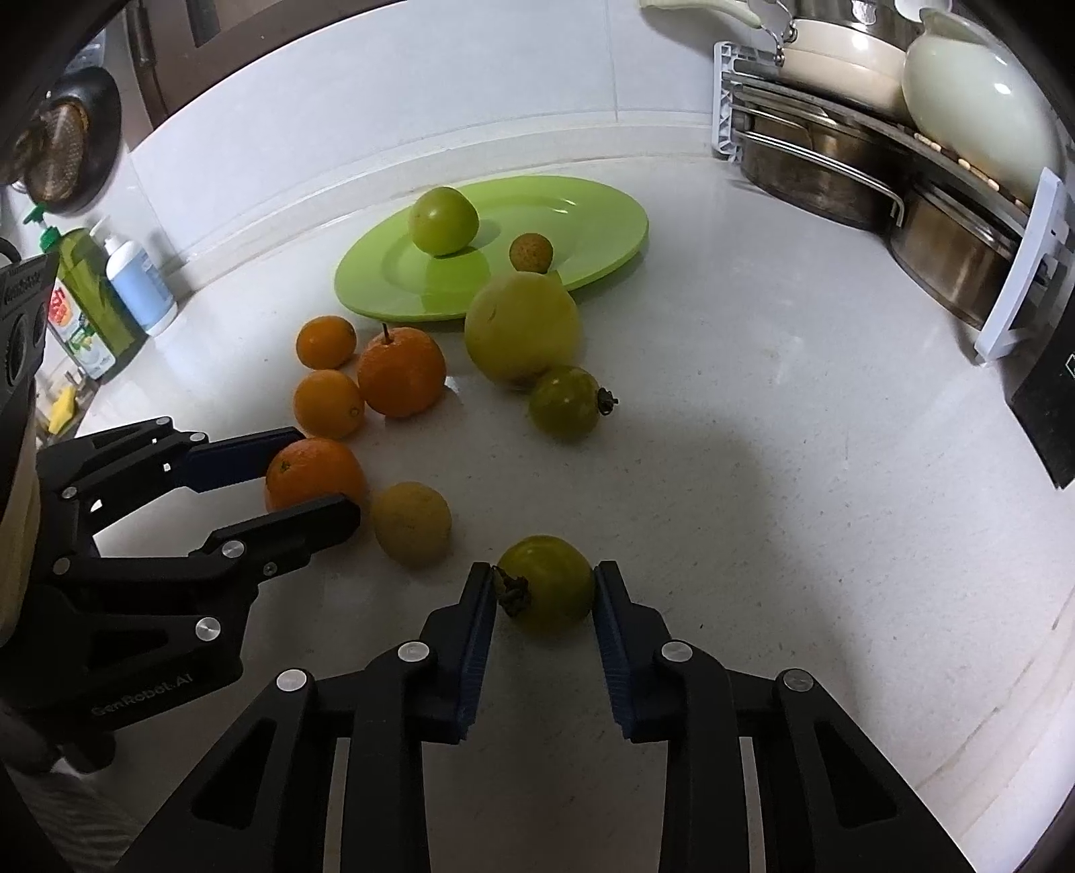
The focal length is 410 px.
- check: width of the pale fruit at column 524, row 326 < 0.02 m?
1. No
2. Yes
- 1
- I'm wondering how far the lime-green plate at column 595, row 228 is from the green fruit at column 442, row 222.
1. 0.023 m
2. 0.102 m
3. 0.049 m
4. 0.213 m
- 2
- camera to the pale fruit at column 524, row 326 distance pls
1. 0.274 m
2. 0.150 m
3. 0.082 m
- 2
